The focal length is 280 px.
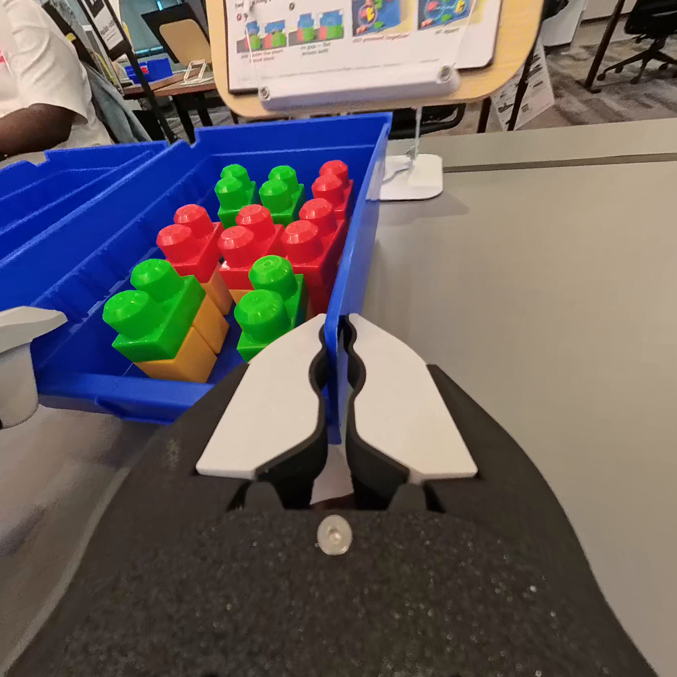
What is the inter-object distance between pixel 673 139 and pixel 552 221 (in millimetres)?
311

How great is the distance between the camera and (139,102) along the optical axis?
2333 mm

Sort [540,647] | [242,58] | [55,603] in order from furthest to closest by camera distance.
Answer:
1. [242,58]
2. [55,603]
3. [540,647]

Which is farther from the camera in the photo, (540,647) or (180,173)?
(180,173)

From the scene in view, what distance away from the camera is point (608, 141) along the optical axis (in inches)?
17.19

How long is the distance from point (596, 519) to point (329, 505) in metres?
0.137

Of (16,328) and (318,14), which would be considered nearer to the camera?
(16,328)

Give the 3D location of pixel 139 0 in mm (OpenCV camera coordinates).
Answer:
(-2992, -5089, 4277)

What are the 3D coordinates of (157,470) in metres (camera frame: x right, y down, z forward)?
(-0.040, 0.029, 0.063)

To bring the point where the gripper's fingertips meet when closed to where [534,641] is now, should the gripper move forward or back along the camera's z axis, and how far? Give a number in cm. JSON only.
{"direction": "back", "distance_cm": 10.5}

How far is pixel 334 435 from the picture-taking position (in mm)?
151

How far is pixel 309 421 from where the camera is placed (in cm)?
7.5

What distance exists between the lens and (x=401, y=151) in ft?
1.715

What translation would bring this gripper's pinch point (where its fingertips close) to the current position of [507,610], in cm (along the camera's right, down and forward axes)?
(2.5, 4.9, -10.2)

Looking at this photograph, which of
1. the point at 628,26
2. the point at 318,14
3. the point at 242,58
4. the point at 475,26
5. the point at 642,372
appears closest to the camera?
the point at 642,372

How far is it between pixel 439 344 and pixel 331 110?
0.295 meters

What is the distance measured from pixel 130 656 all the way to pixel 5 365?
7.57 inches

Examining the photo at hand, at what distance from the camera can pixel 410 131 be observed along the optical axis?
155.3 centimetres

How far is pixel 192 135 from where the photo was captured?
8.276ft

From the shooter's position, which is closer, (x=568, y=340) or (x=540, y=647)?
(x=540, y=647)

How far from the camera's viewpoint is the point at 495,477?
0.204 ft

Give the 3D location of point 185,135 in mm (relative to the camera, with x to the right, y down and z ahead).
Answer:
(-1618, -2149, 3013)

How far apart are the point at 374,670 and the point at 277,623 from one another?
1.4cm

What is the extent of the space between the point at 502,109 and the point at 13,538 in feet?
8.527

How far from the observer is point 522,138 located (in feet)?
1.612

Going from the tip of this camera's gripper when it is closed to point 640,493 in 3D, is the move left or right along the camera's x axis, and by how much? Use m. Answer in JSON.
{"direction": "right", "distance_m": 0.158}

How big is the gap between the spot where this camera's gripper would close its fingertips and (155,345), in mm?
113
